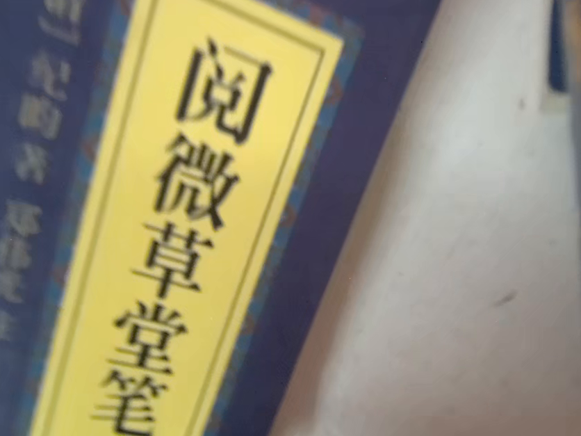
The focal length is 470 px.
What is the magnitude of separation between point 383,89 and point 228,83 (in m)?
0.028

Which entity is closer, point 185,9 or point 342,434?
point 185,9

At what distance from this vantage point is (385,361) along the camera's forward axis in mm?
93

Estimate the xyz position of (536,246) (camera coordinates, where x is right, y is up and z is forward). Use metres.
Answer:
(0.042, -0.005, 0.085)

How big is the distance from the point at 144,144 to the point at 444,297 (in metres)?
0.060

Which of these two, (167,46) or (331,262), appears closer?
(167,46)

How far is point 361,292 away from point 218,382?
0.033 metres

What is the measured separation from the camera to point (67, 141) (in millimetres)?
68

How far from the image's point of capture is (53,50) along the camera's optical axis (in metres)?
0.064

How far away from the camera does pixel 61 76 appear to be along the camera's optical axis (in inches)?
2.57

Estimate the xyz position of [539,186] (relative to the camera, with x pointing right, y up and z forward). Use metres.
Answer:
(0.042, 0.004, 0.085)

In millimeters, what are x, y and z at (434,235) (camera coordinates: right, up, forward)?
(27, -4, 91)

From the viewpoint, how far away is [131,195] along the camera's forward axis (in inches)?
2.89

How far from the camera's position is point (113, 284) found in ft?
0.253

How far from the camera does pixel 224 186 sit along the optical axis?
79 mm

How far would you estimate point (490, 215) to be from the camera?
0.088m

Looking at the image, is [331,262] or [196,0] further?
[331,262]

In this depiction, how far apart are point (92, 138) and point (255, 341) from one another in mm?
46

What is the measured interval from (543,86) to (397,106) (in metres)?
0.024

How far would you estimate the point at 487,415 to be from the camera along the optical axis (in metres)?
0.086
